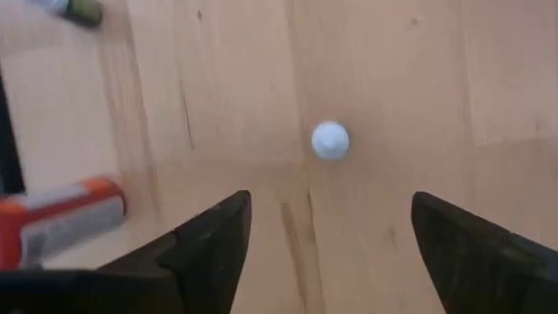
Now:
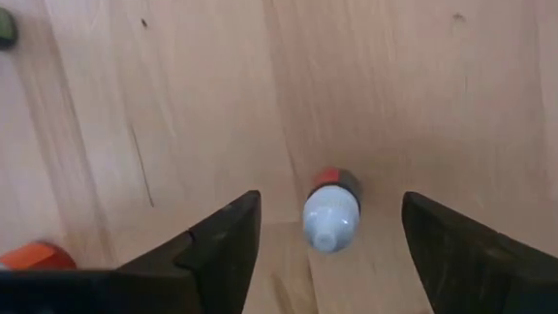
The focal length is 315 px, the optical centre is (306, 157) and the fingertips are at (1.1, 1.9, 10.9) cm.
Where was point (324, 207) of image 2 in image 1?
[327, 130]
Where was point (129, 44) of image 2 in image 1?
[186, 28]
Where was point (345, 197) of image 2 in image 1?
[340, 128]
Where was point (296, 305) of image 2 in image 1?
[299, 228]
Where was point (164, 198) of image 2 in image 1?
[202, 143]
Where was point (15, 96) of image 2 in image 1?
[93, 64]
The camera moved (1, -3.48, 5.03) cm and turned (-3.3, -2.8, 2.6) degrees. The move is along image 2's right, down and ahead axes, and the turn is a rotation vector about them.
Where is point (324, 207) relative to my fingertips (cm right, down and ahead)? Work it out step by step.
Same point in image 1: (327, 130)
Lens distortion: small
Without the rotation = (327, 130) rotated by (3.3, 2.8, -2.6) degrees = (341, 110)
Parallax in y = 110 - 207 = -97 px
Pixels from centre = 110 - 157 = -47 px
Depth = (focal length × move down - pixels from centre × move ahead) / parallax = (315 × (-3.48) - (-47) × 5.03) / (-97) = (-1096.2 - (-236.41)) / (-97) = -859.79 / (-97) = 8.9 cm
Right of the camera = (x - centre x) × depth / focal length = (324 - 306) × 8.9 / 315 = 0.5 cm
Down from the camera = (y - centre y) × depth / focal length = (207 - 157) × 8.9 / 315 = 1.4 cm
Offset = (right, down, depth) - fingertips = (0.5, 1.4, 8.9) - (1.1, 1.9, 10.9) = (-0.6, -0.5, -2.0) cm
Between the fingers? maybe
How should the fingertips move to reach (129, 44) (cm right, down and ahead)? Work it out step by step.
Same point in image 1: (186, 28)
Lens distortion: small
Without the rotation = (186, 28) rotated by (3.3, 2.8, -2.6) degrees = (194, 14)
Parallax in x = 194 - 129 = 65 px
Pixels from centre = 194 - 306 = -112 px
Depth = (focal length × move right - pixels from centre × move ahead) / parallax = (315 × 1 - (-112) × 5.03) / 65 = (315 - (-563.36)) / 65 = 878.36 / 65 = 13.5 cm
Right of the camera = (x - centre x) × depth / focal length = (129 - 306) × 13.5 / 315 = -7.6 cm
Down from the camera = (y - centre y) × depth / focal length = (44 - 157) × 13.5 / 315 = -4.8 cm
Offset = (right, down, depth) - fingertips = (-7.6, -4.8, 13.5) - (1.1, 1.9, 10.9) = (-8.7, -6.7, 2.6) cm
Between the fingers? no
